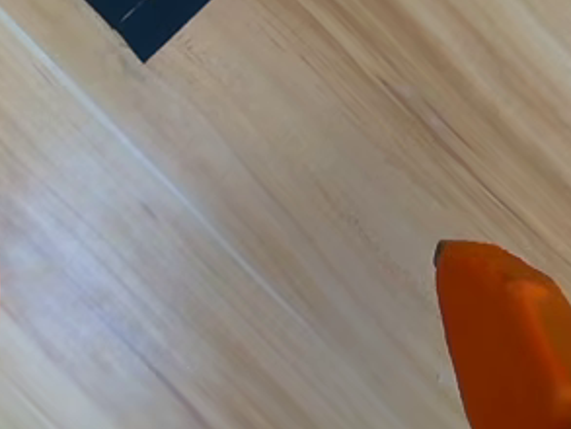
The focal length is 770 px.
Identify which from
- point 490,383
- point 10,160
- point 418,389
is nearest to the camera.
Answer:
point 490,383

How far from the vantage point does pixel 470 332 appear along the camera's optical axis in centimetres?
13.6

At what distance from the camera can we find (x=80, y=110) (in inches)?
12.71

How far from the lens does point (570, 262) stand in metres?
0.346

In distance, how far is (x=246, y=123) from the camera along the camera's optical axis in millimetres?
330

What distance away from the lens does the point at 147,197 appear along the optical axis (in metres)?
0.327

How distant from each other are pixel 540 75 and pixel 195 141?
150 millimetres

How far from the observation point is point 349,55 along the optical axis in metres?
0.334

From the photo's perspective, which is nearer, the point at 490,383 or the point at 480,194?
the point at 490,383

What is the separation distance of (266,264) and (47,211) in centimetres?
9.7

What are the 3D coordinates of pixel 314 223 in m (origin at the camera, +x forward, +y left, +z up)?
(0.334, -0.012, -0.004)

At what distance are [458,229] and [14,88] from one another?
201 millimetres

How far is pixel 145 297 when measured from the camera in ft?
1.076

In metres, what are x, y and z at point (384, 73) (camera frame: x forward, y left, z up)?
(0.336, -0.041, 0.060)

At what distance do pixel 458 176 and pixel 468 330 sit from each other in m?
0.210

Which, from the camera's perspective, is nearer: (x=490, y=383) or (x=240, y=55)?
(x=490, y=383)

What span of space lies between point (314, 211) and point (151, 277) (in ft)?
0.250

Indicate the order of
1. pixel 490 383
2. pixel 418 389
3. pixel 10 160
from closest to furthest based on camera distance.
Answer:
1. pixel 490 383
2. pixel 10 160
3. pixel 418 389

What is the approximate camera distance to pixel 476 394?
133 mm

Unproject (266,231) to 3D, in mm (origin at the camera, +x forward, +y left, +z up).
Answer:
(332, 9, -7)

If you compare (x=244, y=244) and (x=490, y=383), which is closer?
(x=490, y=383)

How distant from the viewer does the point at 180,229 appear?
0.329 meters
